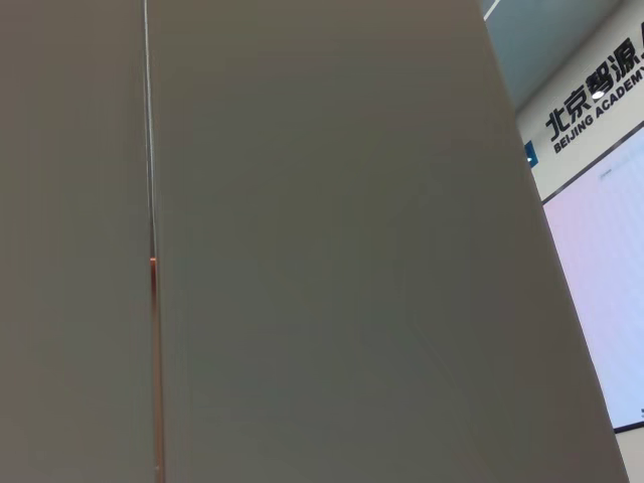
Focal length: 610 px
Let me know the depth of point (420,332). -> 524 millimetres
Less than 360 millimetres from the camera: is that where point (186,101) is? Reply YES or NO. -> NO
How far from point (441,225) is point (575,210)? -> 5847 millimetres
